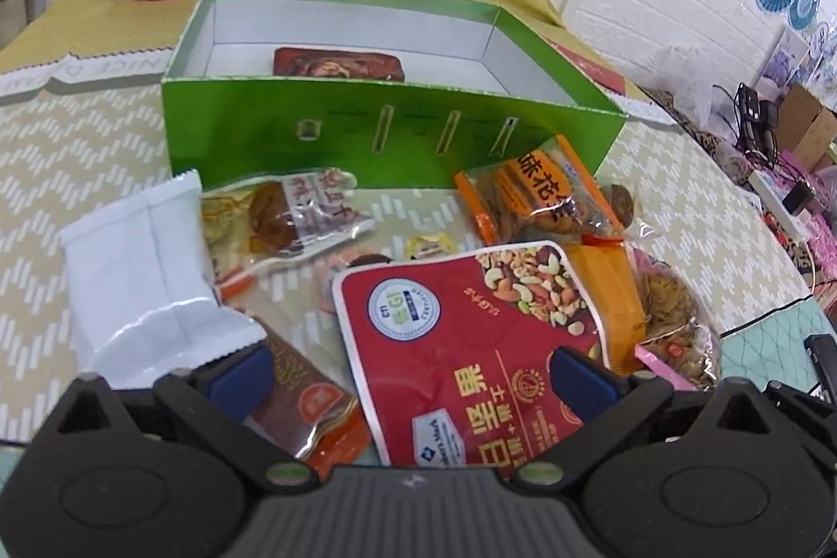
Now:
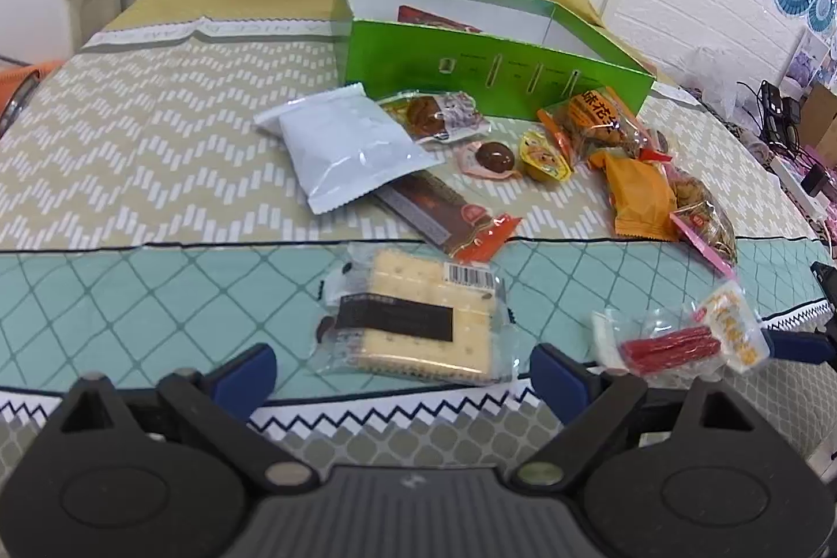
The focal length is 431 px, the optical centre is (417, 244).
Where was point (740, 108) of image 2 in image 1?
[715, 114]
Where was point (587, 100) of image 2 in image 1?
[526, 170]
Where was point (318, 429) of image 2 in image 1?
out of view
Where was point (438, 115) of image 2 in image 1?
[286, 217]
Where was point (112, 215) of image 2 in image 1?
out of view
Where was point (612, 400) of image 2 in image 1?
on the gripper
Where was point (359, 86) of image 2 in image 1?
[189, 175]
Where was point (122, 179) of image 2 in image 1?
out of view
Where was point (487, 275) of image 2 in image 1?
hidden
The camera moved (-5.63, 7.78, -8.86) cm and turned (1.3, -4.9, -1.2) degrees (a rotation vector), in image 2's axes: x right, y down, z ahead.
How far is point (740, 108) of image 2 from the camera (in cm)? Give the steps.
Match in image 1: (715, 114)
Lens distortion: too large to triangulate
Estimated depth ≈ 84.9 cm
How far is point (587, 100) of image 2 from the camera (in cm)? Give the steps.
Match in image 1: (526, 170)
Lens distortion: too large to triangulate
Estimated depth ≈ 30.0 cm
